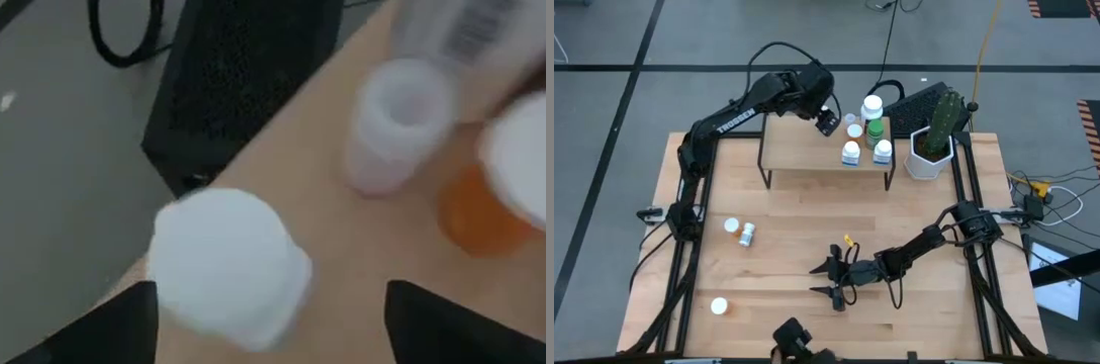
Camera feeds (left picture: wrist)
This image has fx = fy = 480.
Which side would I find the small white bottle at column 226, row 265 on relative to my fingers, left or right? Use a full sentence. With the gripper as reference, the small white bottle at column 226, row 265 sits to the left.
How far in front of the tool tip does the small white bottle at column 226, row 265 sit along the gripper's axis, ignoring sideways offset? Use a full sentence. The along-axis distance from the fingertips to the small white bottle at column 226, row 265 works out to 1.8 centimetres.
